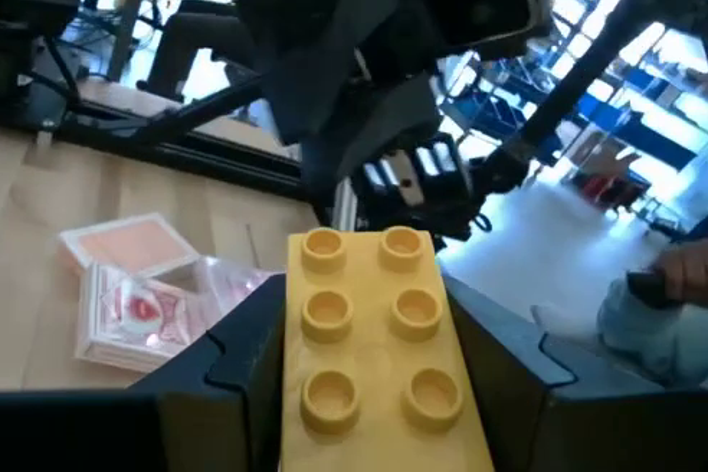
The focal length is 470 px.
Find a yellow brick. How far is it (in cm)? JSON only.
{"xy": [382, 415], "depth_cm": 7.5}
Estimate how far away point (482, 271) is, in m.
2.434
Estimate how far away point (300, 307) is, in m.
0.090
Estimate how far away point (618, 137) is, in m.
4.231
